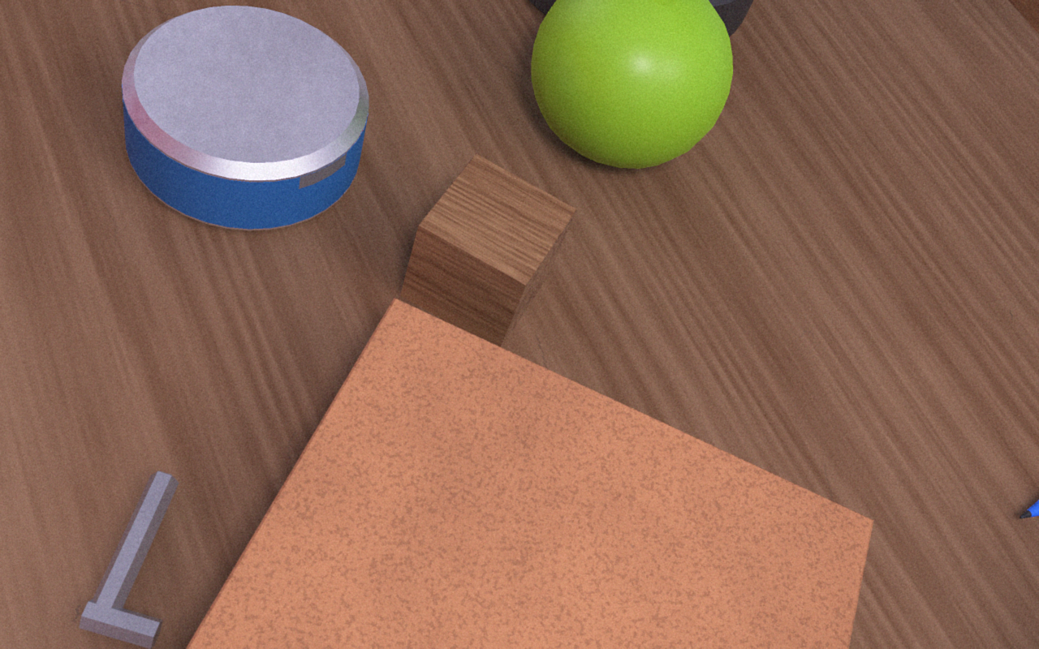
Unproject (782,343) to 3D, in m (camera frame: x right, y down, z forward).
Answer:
(0.101, 0.007, 0.433)

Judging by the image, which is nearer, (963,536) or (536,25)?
(963,536)

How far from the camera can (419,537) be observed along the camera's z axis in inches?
12.16

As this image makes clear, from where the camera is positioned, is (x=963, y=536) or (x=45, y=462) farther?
(x=963, y=536)

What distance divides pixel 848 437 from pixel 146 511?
0.245 metres

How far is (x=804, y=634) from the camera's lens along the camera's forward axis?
0.320 meters

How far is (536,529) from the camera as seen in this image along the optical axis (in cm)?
31.9

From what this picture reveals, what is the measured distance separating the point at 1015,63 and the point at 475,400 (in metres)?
0.389

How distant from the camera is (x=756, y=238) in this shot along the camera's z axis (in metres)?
0.461

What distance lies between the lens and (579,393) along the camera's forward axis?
1.142 feet

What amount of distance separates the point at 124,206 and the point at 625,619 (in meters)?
0.225

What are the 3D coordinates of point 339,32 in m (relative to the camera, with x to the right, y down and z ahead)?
(-0.075, -0.122, 0.471)

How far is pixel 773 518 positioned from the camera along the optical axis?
0.339 m

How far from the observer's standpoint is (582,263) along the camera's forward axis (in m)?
0.431

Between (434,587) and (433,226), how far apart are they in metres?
0.124

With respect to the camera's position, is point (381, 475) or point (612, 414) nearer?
point (381, 475)

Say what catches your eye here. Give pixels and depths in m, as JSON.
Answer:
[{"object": "can", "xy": [243, 117], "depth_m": 0.386}, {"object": "hex key", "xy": [127, 568], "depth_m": 0.318}]

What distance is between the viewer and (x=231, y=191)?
1.247ft
